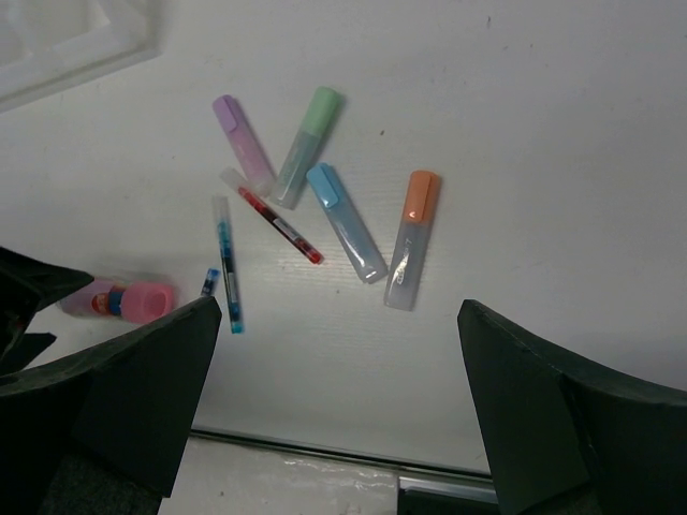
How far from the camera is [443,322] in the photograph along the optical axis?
344 mm

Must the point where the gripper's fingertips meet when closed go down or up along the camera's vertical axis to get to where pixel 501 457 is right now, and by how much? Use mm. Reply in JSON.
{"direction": "down", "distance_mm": 32}

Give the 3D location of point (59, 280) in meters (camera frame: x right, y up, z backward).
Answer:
(-0.259, -0.023, -0.368)

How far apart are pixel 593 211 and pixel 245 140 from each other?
12.44 inches

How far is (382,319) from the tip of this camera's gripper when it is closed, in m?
0.218

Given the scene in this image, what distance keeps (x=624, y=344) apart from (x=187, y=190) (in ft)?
1.382

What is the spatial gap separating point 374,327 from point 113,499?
28.5 cm

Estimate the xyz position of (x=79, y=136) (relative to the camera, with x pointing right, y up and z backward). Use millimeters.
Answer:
(-336, 145, -513)

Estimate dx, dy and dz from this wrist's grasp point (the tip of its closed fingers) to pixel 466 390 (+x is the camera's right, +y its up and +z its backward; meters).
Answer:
(0.096, -0.089, -0.184)

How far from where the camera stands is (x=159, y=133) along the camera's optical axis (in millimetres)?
469

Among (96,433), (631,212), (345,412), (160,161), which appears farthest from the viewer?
(160,161)

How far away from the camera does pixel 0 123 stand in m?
0.569

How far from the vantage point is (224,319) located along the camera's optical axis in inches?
16.38

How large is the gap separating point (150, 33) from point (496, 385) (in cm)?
54.4

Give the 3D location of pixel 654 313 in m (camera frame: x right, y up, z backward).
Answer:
(0.213, -0.042, -0.295)

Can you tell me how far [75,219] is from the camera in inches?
19.80

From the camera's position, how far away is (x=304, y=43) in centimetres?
41.4

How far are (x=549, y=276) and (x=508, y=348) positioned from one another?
0.247 m

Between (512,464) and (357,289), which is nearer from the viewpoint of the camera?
(512,464)

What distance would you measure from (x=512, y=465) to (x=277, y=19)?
453 mm

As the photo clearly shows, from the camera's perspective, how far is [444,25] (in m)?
0.366

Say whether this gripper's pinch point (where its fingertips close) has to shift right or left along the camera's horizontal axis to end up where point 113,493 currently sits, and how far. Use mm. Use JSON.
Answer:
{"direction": "left", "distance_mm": 44}

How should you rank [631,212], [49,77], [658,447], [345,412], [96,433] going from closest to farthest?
[658,447]
[96,433]
[631,212]
[345,412]
[49,77]

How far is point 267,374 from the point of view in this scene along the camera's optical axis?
395 mm

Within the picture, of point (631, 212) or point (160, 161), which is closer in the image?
point (631, 212)

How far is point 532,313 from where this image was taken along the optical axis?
0.322 meters

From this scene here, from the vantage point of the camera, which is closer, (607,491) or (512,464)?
(607,491)
